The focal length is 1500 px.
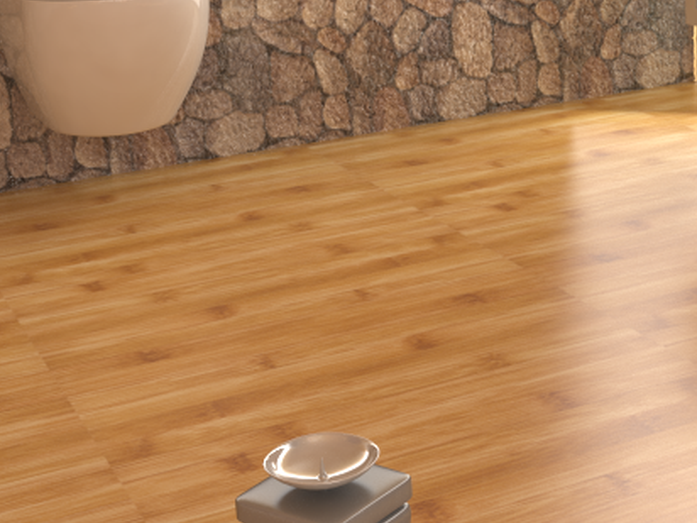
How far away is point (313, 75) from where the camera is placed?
361cm

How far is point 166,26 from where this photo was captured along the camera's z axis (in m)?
2.94

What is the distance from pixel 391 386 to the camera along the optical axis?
2221 mm

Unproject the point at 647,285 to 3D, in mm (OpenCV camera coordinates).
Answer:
(511, 41, 2541)

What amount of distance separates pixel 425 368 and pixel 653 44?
196 cm

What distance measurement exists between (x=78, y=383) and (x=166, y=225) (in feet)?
2.64

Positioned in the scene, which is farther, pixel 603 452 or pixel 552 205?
pixel 552 205

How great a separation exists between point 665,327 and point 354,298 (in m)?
0.55

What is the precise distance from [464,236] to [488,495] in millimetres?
1064

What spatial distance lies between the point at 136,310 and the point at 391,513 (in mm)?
1751

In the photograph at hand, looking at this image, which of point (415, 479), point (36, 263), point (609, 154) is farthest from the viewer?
point (609, 154)

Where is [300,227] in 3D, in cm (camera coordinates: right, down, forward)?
(-9, -7, 302)

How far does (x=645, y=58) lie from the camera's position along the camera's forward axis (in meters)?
3.95

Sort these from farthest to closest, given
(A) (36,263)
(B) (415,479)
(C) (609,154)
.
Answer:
(C) (609,154) > (A) (36,263) > (B) (415,479)

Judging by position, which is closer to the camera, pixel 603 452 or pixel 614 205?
pixel 603 452

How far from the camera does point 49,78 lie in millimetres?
3005

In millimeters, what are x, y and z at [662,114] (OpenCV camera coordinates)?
(791, -370, 3719)

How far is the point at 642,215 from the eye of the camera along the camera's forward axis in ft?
9.58

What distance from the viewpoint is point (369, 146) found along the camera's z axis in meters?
3.61

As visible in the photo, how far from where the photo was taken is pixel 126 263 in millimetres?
2881

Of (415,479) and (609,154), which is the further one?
(609,154)

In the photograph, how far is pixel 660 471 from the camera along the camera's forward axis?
189cm

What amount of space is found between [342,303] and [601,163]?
979mm
